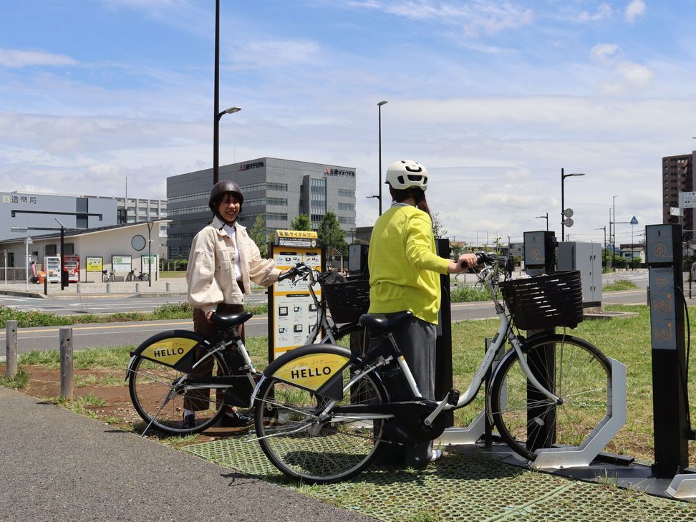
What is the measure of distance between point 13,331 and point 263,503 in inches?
219

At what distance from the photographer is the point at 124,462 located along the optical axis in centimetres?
451

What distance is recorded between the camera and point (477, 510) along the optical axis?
3.56m

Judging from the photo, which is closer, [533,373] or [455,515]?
[455,515]

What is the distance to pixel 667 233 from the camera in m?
3.96

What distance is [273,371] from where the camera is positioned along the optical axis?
4.22 metres

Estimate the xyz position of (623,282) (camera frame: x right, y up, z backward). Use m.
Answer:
(17.28, -1.35, -43.07)

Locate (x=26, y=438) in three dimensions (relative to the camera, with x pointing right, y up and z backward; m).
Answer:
(-2.44, -1.35, -5.20)

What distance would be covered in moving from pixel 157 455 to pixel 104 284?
141 ft

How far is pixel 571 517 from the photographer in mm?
3450

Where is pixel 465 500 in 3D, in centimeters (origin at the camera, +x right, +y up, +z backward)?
(64, -130, -373)

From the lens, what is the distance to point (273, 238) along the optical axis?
7030 millimetres

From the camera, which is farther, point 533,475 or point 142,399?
point 142,399

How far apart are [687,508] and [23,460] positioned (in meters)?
4.06

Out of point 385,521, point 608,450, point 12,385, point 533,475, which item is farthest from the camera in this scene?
point 12,385

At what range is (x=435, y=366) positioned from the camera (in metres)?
4.91

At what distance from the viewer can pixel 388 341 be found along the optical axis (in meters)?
4.21

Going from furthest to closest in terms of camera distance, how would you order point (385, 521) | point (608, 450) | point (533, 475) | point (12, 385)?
point (12, 385) → point (608, 450) → point (533, 475) → point (385, 521)

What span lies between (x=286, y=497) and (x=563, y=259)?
2.99 metres

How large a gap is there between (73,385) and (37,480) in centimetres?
296

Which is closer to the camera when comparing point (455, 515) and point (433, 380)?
point (455, 515)

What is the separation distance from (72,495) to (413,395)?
80.6 inches

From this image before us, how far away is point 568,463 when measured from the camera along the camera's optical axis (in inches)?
168
